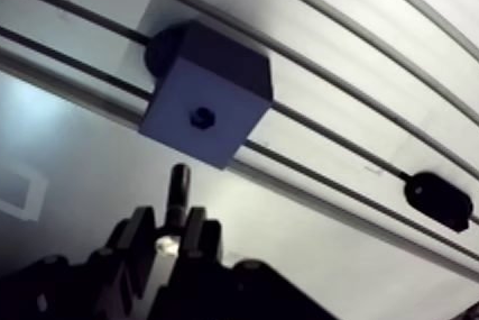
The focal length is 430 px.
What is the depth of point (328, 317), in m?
0.107
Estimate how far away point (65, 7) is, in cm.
32.1
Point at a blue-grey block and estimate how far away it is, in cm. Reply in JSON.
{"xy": [214, 82], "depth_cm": 29.2}
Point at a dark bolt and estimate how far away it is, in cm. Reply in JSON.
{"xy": [201, 117], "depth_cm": 31.9}
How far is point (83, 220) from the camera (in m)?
0.475
